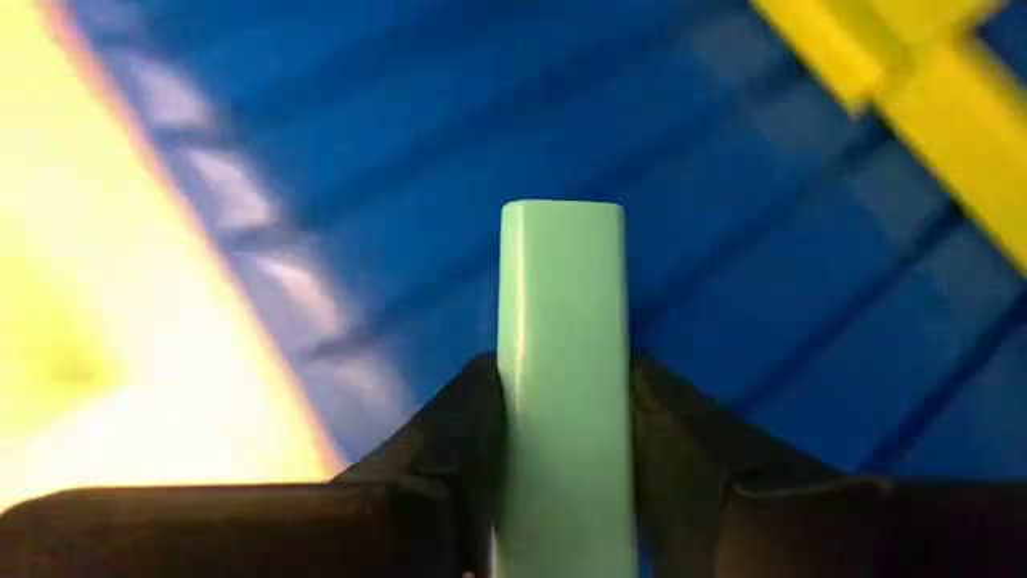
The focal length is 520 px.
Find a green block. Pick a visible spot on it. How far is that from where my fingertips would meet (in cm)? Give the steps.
Where the fingertips would meet: pixel (564, 379), depth ≈ 10.9 cm
Green block: pixel (565, 529), depth ≈ 8.5 cm
Forward = object depth - fingertip depth = 8.5 - 10.9 = -2.4 cm
Right of the fingertips ≈ -0.2 cm
Down from the fingertips ≈ 2.1 cm
Distance = sqrt(forward^2 + right^2 + down^2) = sqrt((-2.4)^2 + (-0.2)^2 + 2.1^2) = 3.2 cm
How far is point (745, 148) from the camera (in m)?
0.149
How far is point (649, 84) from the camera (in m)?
0.150
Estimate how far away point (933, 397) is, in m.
0.137
